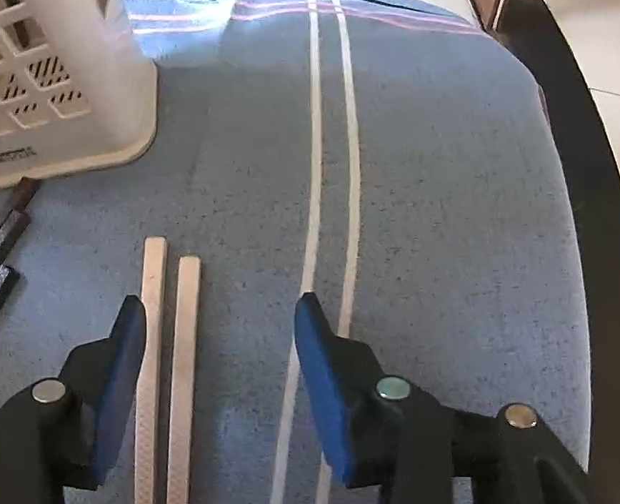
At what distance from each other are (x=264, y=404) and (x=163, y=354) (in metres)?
0.036

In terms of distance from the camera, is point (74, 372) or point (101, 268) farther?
point (101, 268)

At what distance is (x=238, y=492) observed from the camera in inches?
4.63

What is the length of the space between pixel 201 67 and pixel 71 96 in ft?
0.226

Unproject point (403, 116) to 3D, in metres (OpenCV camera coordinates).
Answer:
(0.037, -0.051, 0.163)

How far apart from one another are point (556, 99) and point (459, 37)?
0.738 m

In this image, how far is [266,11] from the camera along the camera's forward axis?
19.3cm

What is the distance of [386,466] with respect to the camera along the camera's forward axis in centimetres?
7.1

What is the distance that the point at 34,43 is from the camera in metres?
0.107

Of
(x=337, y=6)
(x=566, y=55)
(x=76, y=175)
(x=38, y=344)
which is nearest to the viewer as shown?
(x=38, y=344)

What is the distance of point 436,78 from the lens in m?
0.171

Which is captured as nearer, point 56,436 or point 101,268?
point 56,436

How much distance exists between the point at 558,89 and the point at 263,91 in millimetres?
844

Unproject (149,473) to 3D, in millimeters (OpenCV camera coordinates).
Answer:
(-46, 70, 118)

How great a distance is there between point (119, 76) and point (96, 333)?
94mm

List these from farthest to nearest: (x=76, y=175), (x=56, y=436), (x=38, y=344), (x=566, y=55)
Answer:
1. (x=566, y=55)
2. (x=76, y=175)
3. (x=38, y=344)
4. (x=56, y=436)

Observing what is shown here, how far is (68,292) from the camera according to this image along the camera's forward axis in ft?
0.468

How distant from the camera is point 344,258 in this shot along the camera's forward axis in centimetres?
14.4

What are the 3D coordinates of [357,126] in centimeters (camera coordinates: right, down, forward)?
(1.9, -4.6, 16.1)

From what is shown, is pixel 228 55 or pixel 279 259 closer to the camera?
pixel 279 259

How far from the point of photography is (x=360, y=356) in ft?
0.320

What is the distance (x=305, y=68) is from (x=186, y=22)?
0.255ft

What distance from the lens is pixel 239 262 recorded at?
0.478ft
